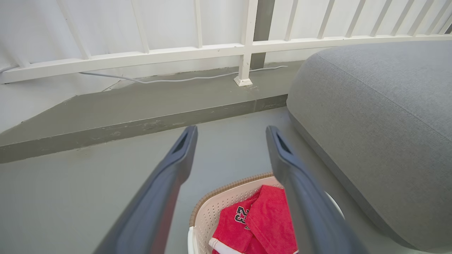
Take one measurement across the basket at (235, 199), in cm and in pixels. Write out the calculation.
Real size ≈ 21.2 cm
Edges: (187, 243), (264, 173)
Size in the image = √((264 - 187)² + (243 - 173)²) = 104 px
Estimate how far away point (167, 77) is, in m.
0.877
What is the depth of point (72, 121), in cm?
60.4
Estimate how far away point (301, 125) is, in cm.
59.8
